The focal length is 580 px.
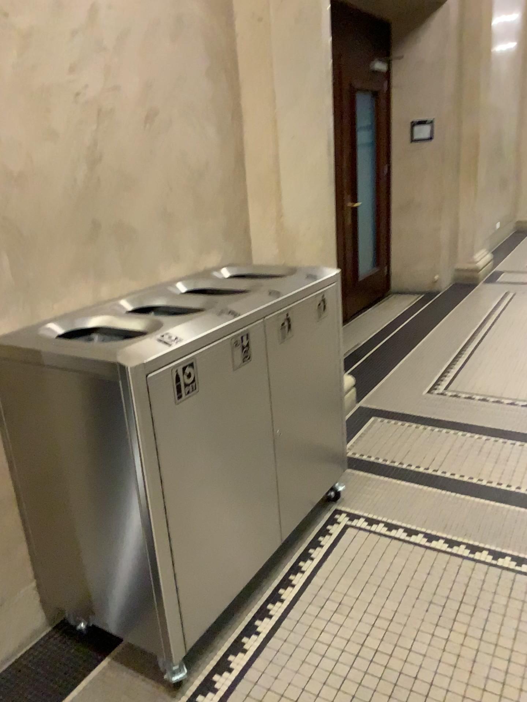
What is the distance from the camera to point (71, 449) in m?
1.56

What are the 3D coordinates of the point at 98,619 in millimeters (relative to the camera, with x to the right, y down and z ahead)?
(-504, 823, 1774)

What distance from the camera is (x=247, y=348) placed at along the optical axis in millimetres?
1778

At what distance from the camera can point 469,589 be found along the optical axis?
196 cm

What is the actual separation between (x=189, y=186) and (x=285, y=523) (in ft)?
4.52

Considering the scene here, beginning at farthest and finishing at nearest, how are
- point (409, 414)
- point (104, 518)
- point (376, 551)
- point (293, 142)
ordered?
point (409, 414)
point (293, 142)
point (376, 551)
point (104, 518)

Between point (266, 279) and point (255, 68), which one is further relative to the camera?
point (255, 68)

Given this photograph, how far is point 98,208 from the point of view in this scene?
77.6 inches

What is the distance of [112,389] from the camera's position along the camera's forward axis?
140 centimetres

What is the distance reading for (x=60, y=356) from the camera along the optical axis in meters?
1.47

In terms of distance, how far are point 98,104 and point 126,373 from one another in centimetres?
105

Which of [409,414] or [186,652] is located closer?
[186,652]

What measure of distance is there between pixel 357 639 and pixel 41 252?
60.6 inches

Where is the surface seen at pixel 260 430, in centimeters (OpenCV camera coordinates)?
(-1, 27, 191)

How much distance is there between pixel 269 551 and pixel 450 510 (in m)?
0.80

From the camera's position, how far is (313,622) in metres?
1.88

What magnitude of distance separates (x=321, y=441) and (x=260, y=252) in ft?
3.10

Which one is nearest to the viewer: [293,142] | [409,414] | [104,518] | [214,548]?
[104,518]

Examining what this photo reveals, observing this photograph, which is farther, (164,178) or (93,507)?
(164,178)

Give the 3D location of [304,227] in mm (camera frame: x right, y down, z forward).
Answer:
(200, -606, 2914)

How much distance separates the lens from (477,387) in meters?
3.56

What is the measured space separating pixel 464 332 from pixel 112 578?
370cm

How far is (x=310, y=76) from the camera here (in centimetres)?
283
